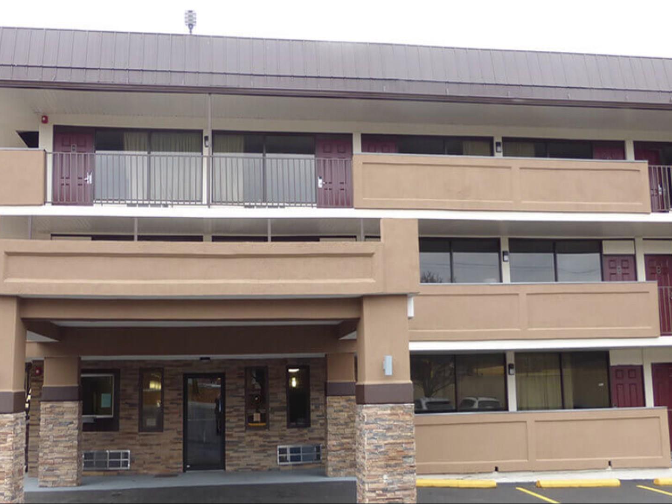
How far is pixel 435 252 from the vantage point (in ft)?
63.0

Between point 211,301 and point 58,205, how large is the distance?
6266mm

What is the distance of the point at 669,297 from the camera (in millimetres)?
19040

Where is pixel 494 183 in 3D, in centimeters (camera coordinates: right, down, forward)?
(347, -150, 1755)

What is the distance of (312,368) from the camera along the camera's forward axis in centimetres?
1943

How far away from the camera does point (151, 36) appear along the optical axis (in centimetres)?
1697

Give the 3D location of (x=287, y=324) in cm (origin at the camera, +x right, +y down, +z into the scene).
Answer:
(-93, 140, 1547)

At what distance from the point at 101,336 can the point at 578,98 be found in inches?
450

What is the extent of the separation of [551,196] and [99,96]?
10168mm

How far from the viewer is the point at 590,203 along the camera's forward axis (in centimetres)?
1789

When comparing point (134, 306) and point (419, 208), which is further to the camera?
point (419, 208)

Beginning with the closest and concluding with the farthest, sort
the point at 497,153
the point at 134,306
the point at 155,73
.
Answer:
1. the point at 134,306
2. the point at 155,73
3. the point at 497,153

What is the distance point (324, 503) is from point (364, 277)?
4517mm

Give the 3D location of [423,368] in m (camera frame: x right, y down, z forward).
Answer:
(2.05, 2.72, 18.68)

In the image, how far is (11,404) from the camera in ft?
37.7

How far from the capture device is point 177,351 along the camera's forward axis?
50.7ft

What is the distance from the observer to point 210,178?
56.3ft

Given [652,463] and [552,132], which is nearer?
[652,463]

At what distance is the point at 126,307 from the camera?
12.2 metres

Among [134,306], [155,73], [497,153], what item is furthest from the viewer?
[497,153]

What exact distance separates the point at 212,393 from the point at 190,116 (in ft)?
21.8

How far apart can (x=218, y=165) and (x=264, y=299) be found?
22.3ft

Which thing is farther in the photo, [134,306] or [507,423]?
[507,423]
